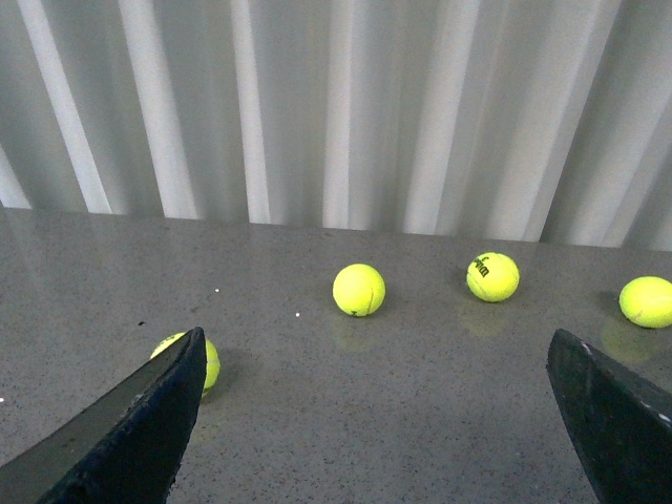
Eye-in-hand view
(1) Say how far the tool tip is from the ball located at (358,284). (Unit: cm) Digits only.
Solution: 42.2
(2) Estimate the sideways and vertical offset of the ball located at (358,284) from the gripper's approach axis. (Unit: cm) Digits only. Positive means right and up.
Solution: [2.0, -22.0]
